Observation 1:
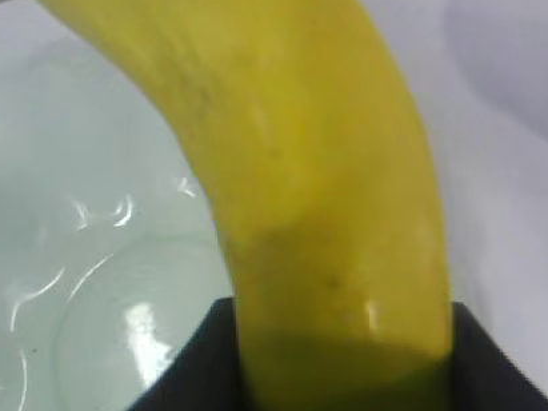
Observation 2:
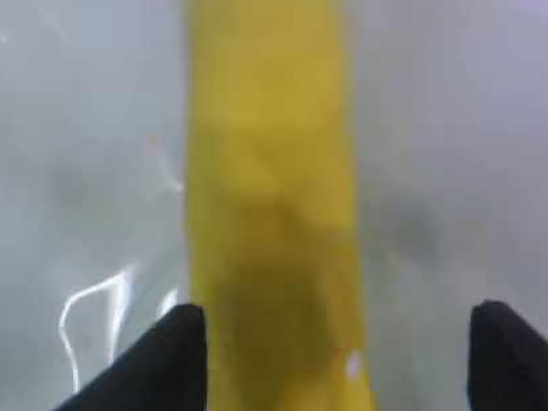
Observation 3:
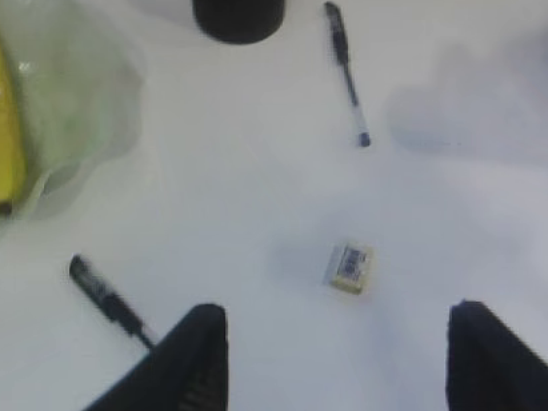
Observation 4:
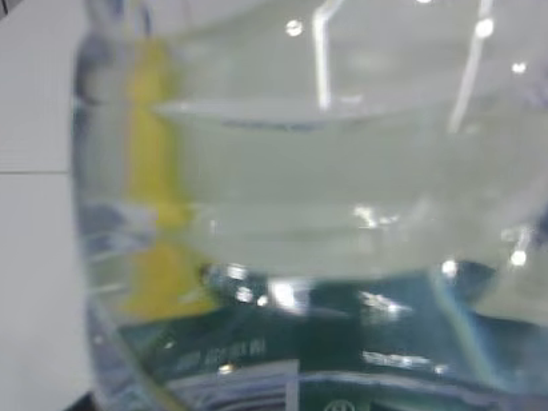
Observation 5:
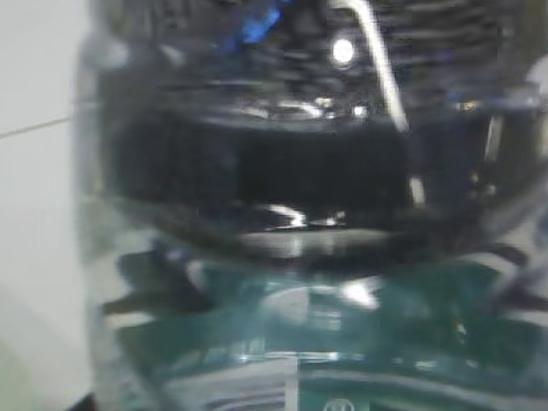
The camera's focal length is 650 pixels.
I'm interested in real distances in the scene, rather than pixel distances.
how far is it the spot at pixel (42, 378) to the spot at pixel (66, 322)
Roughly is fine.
21 mm.

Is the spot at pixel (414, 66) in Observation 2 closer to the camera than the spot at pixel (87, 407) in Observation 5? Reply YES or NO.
NO.

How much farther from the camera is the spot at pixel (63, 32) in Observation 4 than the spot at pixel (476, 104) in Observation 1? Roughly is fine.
403 mm.

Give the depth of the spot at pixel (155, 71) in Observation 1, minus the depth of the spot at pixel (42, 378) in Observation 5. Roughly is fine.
-106 mm.

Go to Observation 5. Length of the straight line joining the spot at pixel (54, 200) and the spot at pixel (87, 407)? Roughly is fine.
182 mm.

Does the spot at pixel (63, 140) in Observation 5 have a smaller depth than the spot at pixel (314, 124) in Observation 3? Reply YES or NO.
YES.

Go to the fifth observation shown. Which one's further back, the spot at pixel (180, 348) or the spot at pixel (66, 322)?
The spot at pixel (66, 322).

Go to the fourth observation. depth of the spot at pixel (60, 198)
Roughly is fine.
439 mm.

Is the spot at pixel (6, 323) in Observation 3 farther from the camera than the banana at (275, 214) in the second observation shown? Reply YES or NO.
YES.

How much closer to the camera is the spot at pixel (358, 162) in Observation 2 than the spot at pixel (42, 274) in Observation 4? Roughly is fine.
185 mm.

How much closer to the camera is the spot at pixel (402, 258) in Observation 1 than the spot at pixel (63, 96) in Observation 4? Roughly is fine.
477 mm.

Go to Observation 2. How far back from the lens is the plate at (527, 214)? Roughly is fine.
199 mm.

